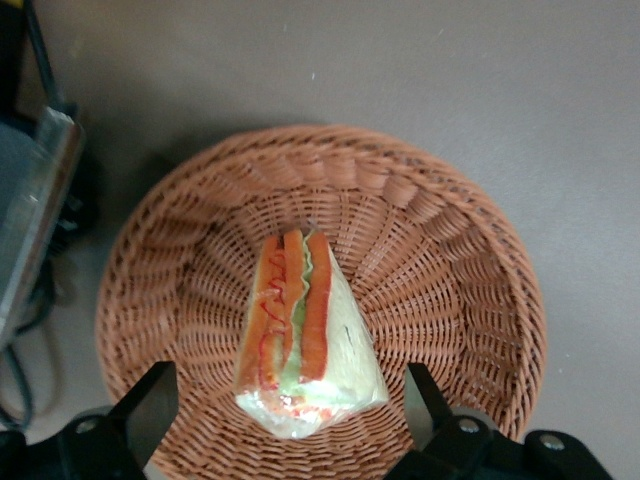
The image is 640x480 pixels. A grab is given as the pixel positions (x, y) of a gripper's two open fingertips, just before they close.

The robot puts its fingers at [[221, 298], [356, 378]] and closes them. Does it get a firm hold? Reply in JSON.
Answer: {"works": false, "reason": "slips"}

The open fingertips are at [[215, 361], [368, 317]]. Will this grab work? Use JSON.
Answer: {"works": true}

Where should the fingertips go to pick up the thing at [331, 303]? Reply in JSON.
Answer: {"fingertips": [[230, 379], [370, 341]]}

